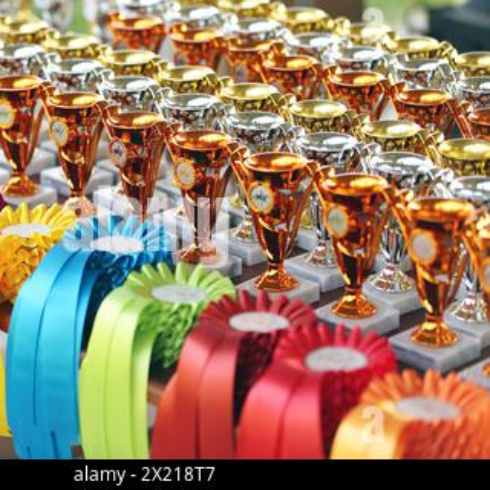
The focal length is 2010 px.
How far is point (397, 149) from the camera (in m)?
2.001
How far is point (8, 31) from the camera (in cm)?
254.8
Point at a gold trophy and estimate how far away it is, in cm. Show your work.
Location: (352, 231)
Edges: (349, 173), (359, 319)
Size in pixels = √((359 - 349)² + (319 - 173)²) = 146 px
Real size ≈ 13.4 cm
Distance from the camera = focal length × real size / size in pixels = 2010 × 13.4 / 146 = 184.5 cm
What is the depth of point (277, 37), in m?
2.480
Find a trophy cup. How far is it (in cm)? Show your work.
Location: (434, 277)
Edges: (429, 198), (438, 369)
Size in pixels = √((438 - 429)² + (369 - 198)²) = 171 px
Real size ≈ 15.4 cm
Distance from the camera = focal length × real size / size in pixels = 2010 × 15.4 / 171 = 181.0 cm
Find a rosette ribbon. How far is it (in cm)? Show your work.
Location: (65, 326)
Edges: (19, 455), (114, 216)
Size in pixels = √((114 - 19)² + (455 - 216)²) = 257 px
Real size ≈ 24.1 cm
Distance from the camera = focal length × real size / size in pixels = 2010 × 24.1 / 257 = 188.5 cm
